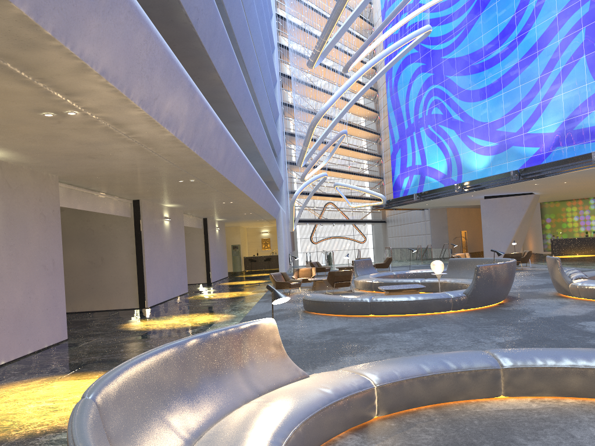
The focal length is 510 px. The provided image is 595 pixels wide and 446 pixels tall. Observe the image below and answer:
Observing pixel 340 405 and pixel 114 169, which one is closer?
pixel 340 405

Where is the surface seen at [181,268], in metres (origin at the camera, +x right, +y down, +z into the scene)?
(-4.67, 1.11, 20.76)

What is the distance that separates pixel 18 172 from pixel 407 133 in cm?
3326

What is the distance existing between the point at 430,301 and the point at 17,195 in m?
8.34

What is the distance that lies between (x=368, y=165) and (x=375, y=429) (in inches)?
2154

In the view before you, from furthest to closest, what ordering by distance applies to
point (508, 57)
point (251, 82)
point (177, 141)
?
point (508, 57)
point (251, 82)
point (177, 141)

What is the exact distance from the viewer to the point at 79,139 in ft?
25.3

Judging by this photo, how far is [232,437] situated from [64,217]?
583 inches

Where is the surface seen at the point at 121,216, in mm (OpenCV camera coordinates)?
(-5551, -767, 16265)

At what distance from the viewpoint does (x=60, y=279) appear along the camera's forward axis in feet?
34.9

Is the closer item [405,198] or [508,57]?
[508,57]

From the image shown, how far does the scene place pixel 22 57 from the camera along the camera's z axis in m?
4.51

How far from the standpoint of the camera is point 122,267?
16.2m

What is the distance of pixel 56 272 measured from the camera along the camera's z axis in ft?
34.4

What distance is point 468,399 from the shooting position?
16.5 feet

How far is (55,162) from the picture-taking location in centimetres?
939

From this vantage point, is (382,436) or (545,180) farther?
(545,180)

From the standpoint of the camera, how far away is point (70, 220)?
642 inches

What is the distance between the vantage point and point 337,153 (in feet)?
183

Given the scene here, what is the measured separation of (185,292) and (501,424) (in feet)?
58.5

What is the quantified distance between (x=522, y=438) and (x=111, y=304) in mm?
14354

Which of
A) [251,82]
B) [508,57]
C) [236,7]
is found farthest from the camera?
[508,57]

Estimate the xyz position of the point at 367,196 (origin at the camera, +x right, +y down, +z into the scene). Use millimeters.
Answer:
(7778, -4891, 57205)
